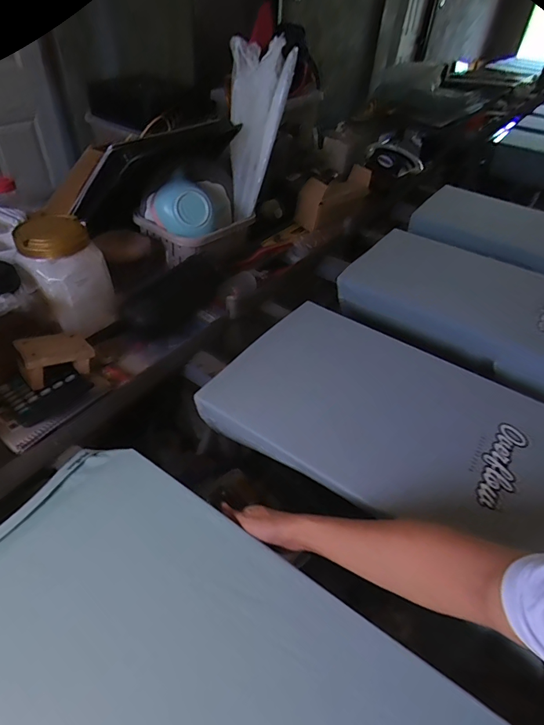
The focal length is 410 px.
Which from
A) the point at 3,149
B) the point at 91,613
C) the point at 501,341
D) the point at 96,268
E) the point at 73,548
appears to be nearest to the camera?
the point at 91,613

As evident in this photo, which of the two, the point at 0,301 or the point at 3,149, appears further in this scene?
the point at 3,149

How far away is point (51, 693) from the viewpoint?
438 mm

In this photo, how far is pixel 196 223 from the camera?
933 mm

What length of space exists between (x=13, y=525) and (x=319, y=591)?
43.9 centimetres

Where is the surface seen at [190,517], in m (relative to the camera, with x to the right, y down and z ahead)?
(-0.116, 0.220, 0.589)

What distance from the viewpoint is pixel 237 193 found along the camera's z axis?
3.438 feet

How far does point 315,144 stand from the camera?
1691 millimetres

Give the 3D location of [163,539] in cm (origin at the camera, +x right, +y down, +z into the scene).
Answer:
(-14.8, 24.1, 56.5)

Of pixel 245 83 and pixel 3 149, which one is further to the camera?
pixel 3 149

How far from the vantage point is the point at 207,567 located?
21.32 inches

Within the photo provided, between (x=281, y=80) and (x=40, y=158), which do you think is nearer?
(x=281, y=80)

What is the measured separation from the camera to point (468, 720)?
452 mm

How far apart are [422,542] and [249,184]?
0.887 meters

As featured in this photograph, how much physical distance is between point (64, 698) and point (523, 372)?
108.8cm

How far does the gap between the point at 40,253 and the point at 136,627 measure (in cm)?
60.1

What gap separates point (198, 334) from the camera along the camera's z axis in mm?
890

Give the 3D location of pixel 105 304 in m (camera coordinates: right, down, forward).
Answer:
(-0.332, -0.115, 0.826)

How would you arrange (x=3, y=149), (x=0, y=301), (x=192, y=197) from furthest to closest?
(x=3, y=149)
(x=192, y=197)
(x=0, y=301)

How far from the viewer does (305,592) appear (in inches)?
20.98

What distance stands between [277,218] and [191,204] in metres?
0.427

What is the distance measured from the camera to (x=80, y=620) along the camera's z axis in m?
0.494

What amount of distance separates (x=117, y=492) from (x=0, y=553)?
16.1 cm
